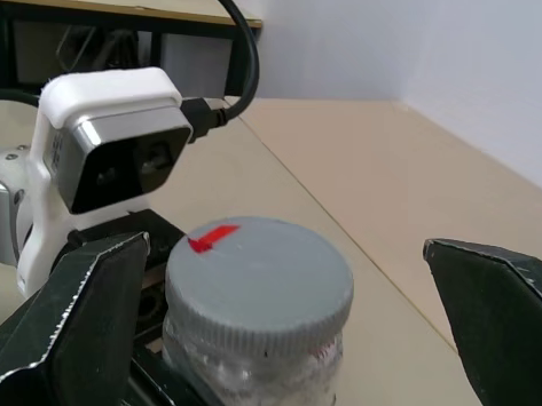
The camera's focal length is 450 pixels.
I'd like to know which is nearer the camera: the ribbed grey lid at pixel (259, 287) or the surface at (531, 168).

The ribbed grey lid at pixel (259, 287).

distance from camera to the surface at (456, 317)?

9 centimeters.

Which object lies further away from the lens, the surface at (393, 102) or the surface at (517, 271)?

The surface at (393, 102).

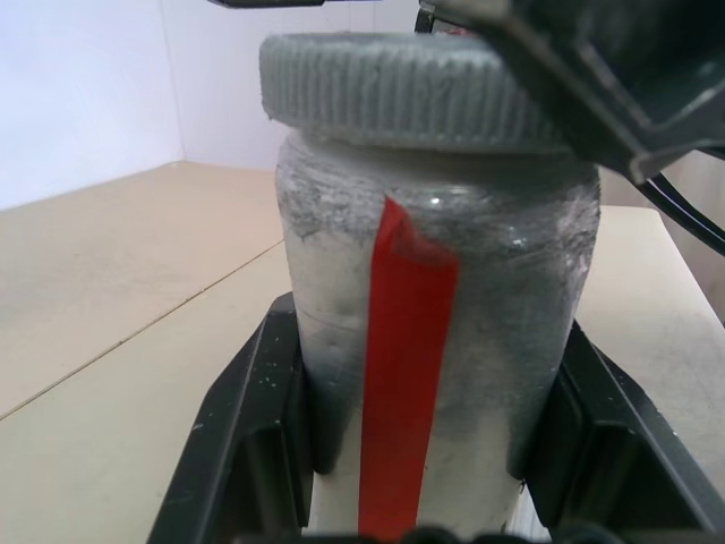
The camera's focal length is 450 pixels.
I'd like to know which is nearer the camera: the jar at pixel (437, 341) or the surface at (702, 342).

The jar at pixel (437, 341).

distance from camera to the surface at (325, 341)?

6 centimeters.

Which object lies further away from the lens, the surface at (340, 461) or the surface at (95, 307)?

The surface at (95, 307).

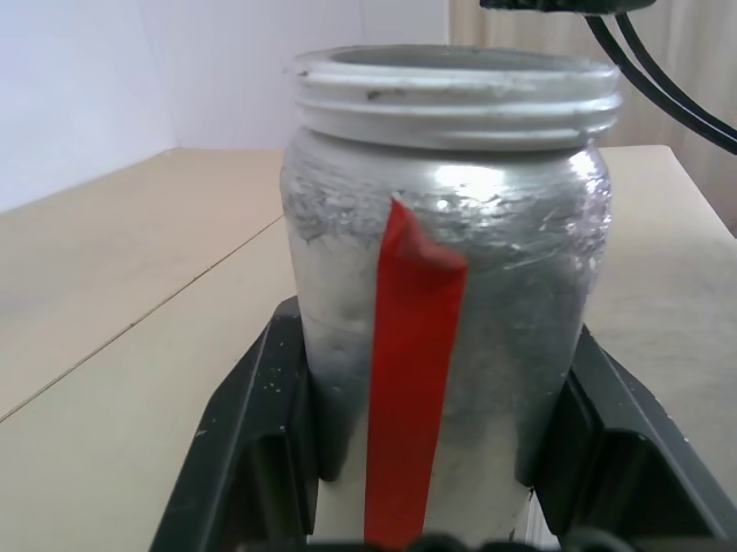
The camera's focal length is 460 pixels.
I'd like to know which is nearer the camera: the surface at (81, 373) or the surface at (356, 368).

The surface at (356, 368).

distance from camera to the surface at (373, 196)?

6 centimeters.

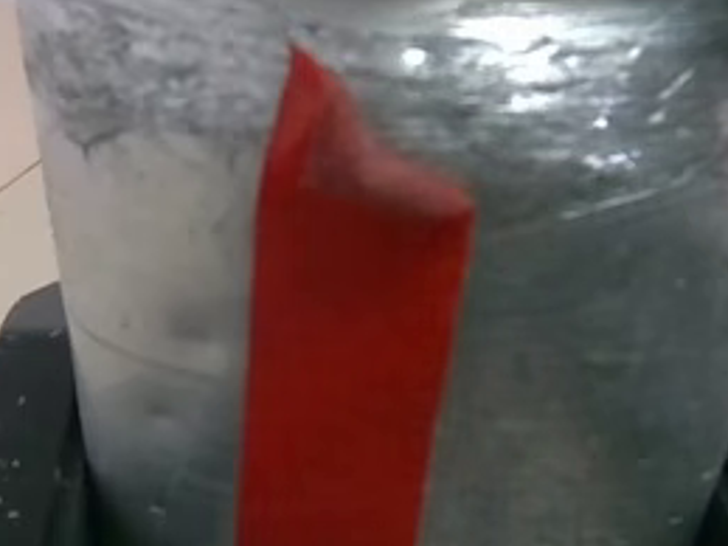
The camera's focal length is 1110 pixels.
distance from camera to the surface at (676, 527)?

7 centimeters.

